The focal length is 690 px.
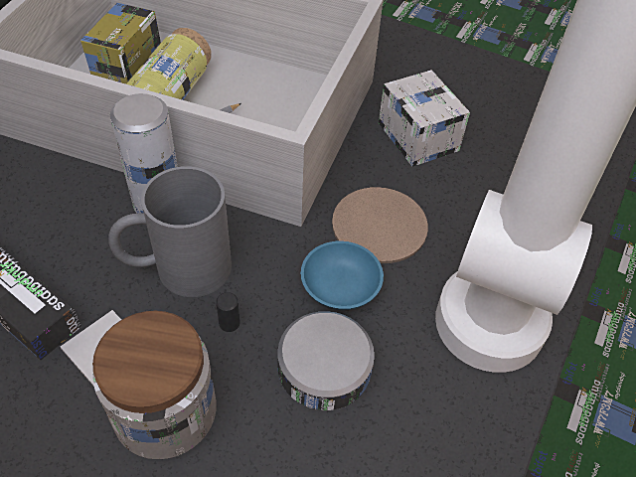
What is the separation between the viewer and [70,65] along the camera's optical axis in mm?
874

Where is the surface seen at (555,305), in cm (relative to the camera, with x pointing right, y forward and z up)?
(18.7, 54.2, -5.3)

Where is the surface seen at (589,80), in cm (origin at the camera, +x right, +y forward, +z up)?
(17.4, 44.0, 10.1)

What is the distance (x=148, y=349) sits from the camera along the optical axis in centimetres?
52.0

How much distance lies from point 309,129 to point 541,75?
41.4cm

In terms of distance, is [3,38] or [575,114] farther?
[3,38]

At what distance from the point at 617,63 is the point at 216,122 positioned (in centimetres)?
36.4

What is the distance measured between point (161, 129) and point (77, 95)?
0.125 meters

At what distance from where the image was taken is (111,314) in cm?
64.9

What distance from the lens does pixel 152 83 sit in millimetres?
770

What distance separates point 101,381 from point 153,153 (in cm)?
23.6

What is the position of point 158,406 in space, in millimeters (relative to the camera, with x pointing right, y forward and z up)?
(-116, 498, -122)

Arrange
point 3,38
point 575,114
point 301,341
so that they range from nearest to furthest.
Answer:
point 575,114
point 301,341
point 3,38

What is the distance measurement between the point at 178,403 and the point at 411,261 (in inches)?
11.75

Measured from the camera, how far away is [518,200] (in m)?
0.517

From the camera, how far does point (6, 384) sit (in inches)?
23.86

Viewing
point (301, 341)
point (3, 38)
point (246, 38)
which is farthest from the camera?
point (246, 38)

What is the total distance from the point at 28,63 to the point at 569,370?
50.91 inches

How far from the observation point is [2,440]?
57.4 cm

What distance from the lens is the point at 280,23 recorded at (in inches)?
33.44

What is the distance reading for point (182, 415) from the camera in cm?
51.9

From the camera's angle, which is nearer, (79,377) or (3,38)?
(79,377)

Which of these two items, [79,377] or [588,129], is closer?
[588,129]
